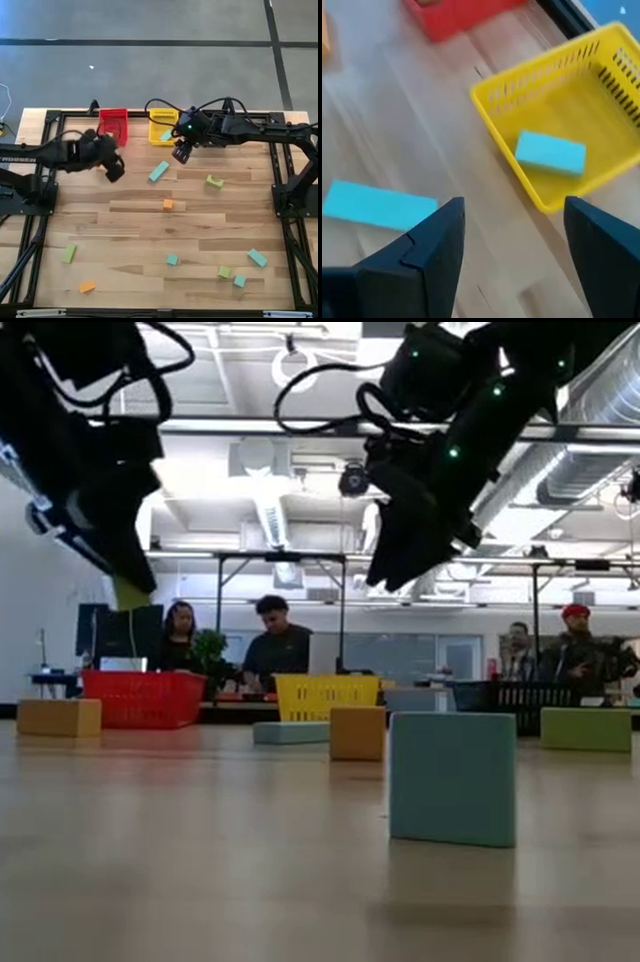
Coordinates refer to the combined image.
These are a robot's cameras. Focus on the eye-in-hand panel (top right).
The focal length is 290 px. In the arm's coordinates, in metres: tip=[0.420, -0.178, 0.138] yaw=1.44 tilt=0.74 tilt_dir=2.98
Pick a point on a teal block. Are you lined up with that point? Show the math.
Teal block: pixel (549, 153)
Spot straight below the gripper: (498, 245)
Error right in the picture ≈ 0.043 m
Error up in the picture ≈ 0.076 m
Picture right, in the arm's axes = (cos(yaw), sin(yaw)) = (cos(1.44), sin(1.44)) = (0.130, 0.991)
Picture up, in the arm's axes = (-sin(yaw), cos(yaw)) = (-0.991, 0.130)
Move = error right × picture right + error up × picture up = 0.043 × (0.130, 0.991) + 0.076 × (-0.991, 0.130) = (-0.070, 0.052) m
New position = tip + move = (0.420, -0.178) + (-0.070, 0.052) = (0.350, -0.126) m
Distance to move = √((-0.070)² + 0.052²) = 0.087 m
Lined up (within 0.02 m)? 0.087 ≥ 0.02, so no
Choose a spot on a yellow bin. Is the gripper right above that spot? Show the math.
Yellow bin: pixel (591, 116)
Spot straight below the gripper: (498, 245)
Error right in the picture ≈ 0.093 m
Error up in the picture ≈ 0.124 m
Picture right, in the arm's axes = (cos(yaw), sin(yaw)) = (cos(1.44), sin(1.44)) = (0.130, 0.991)
Picture up, in the arm's axes = (-sin(yaw), cos(yaw)) = (-0.991, 0.130)
Move = error right × picture right + error up × picture up = 0.093 × (0.130, 0.991) + 0.124 × (-0.991, 0.130) = (-0.111, 0.108) m
New position = tip + move = (0.420, -0.178) + (-0.111, 0.108) = (0.309, -0.070) m
Distance to move = √((-0.111)² + 0.108²) = 0.155 m
Lined up (within 0.02 m)? 0.155 ≥ 0.02, so no
